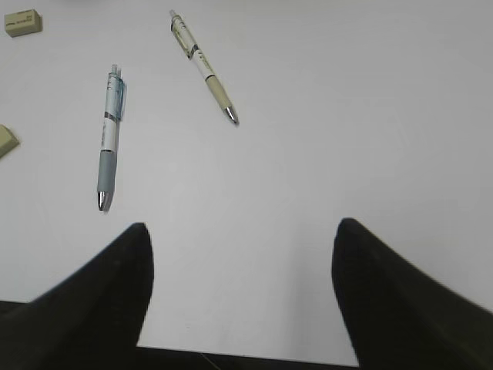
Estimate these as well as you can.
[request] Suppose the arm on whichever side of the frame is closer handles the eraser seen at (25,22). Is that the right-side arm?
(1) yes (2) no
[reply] 2
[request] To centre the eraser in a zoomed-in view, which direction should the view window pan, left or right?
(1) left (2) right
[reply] 1
